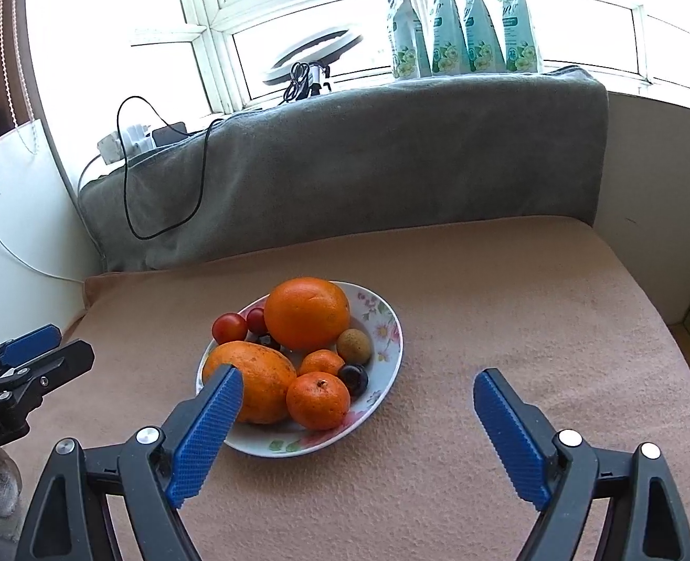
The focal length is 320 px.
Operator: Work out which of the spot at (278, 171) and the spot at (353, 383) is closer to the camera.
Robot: The spot at (353, 383)
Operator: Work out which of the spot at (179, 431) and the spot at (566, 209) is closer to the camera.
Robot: The spot at (179, 431)
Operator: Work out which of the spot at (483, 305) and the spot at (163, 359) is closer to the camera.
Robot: The spot at (483, 305)
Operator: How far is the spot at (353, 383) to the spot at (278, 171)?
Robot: Around 25.1 cm
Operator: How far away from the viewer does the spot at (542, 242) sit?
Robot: Around 32.1 cm
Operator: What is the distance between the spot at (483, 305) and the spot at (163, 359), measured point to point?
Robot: Around 35.1 cm
